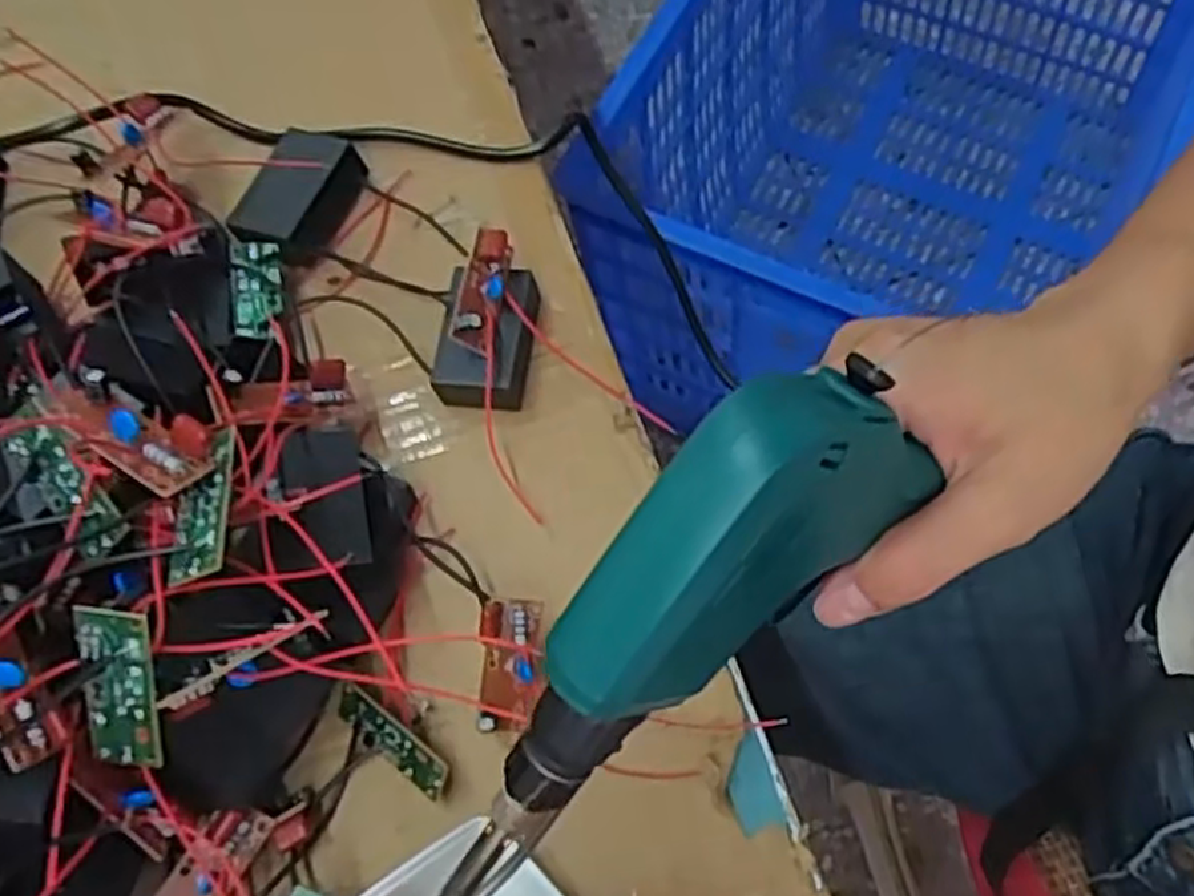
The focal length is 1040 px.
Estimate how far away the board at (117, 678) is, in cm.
25.1
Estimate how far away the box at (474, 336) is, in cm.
36.8
